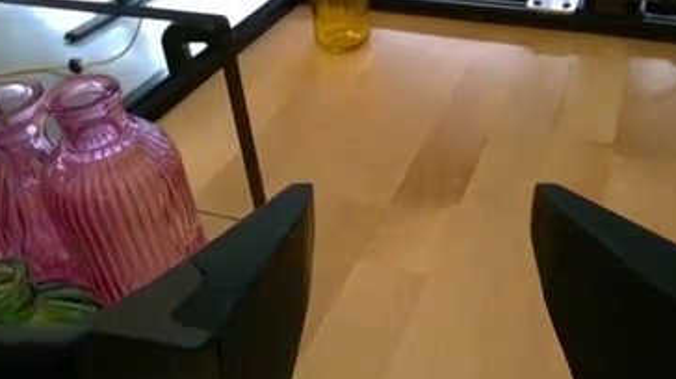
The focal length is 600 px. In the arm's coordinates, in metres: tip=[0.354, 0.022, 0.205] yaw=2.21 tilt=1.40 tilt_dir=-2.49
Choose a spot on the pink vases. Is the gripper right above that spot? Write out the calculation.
Pink vases: at (73, 188)
Where the gripper would land: below the picture
Gap right in the picture ≈ -0.141 m
Gap up in the picture ≈ 0.120 m
Picture right, in the arm's axes = (cos(yaw), sin(yaw)) = (cos(2.21), sin(2.21)) = (-0.597, 0.803)
Picture up, in the arm's axes = (-sin(yaw), cos(yaw)) = (-0.803, -0.597)
Move = gap right × picture right + gap up × picture up = -0.141 × (-0.597, 0.803) + 0.120 × (-0.803, -0.597) = (-0.012, -0.185) m
Goal = tip + move = (0.354, 0.022) + (-0.012, -0.185) = (0.342, -0.163) m
Length of the move = √((-0.012)² + (-0.185)²) = 0.185 m
Lined up (within 0.02 m)? 0.185 ≥ 0.02, so no
